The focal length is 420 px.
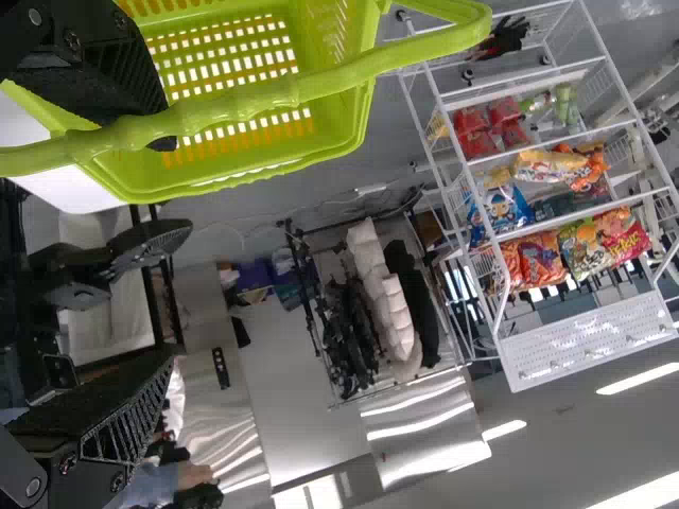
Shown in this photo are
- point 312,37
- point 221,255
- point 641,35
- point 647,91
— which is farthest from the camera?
point 221,255

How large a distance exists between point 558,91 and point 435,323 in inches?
80.67

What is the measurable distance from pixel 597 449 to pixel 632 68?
332.4 centimetres

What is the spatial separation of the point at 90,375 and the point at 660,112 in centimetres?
412.4

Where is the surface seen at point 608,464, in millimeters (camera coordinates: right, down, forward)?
(2308, 1838, 3528)

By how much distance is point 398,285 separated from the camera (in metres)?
3.215

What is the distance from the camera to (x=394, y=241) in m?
3.619

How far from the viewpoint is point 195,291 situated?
3.811 meters

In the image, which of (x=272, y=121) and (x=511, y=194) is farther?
(x=511, y=194)

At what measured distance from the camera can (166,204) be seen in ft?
8.679

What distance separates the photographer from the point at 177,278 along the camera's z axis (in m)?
3.806

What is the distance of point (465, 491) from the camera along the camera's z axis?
3824 mm

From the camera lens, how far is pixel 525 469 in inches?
154.27

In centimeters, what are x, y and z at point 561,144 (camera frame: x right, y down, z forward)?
(83.7, -39.7, 155.2)

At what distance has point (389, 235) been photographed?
414.2cm

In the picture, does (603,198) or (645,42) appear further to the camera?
(645,42)

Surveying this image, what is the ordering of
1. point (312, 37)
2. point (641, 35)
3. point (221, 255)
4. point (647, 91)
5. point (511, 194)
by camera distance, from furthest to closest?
point (221, 255) → point (647, 91) → point (641, 35) → point (511, 194) → point (312, 37)

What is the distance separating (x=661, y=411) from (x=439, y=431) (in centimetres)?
251.1

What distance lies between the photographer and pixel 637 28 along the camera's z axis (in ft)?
7.198

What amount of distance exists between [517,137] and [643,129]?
42.9cm

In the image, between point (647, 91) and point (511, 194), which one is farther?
point (647, 91)

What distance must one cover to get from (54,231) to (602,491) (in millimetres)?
4263

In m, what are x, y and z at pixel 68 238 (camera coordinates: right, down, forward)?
(-1.489, -0.069, 2.277)
